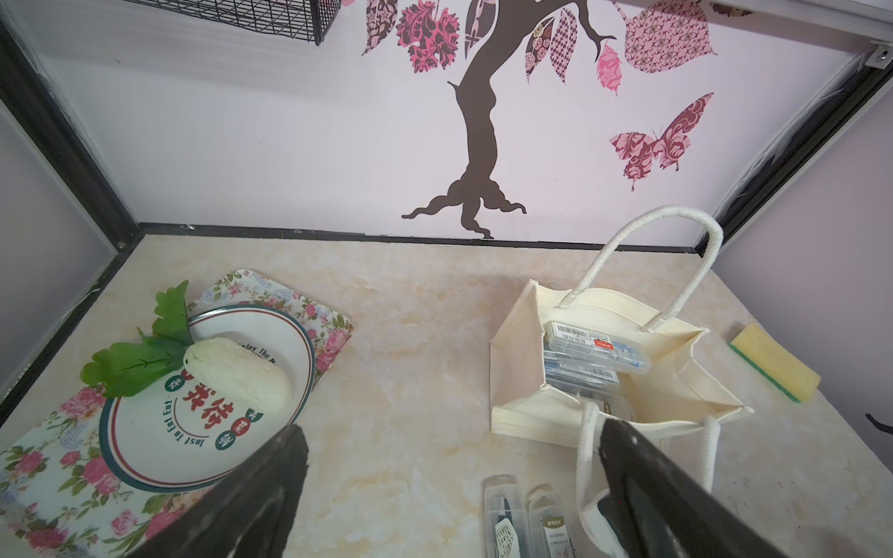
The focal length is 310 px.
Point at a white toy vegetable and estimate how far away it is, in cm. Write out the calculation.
Pixel: (243, 376)
Endpoints: (190, 345), (287, 402)
Apparent size = √((287 - 190)² + (402 - 345)²) = 113 px
Real size ≈ 12.4 cm
Distance = focal length × real size / apparent size = 310 × 12.4 / 113 = 34.0 cm
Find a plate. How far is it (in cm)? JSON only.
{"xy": [178, 435], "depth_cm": 32.5}
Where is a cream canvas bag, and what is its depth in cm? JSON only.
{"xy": [680, 401], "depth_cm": 35.6}
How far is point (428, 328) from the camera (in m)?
0.475
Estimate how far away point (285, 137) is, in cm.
47.3
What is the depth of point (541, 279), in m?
0.587
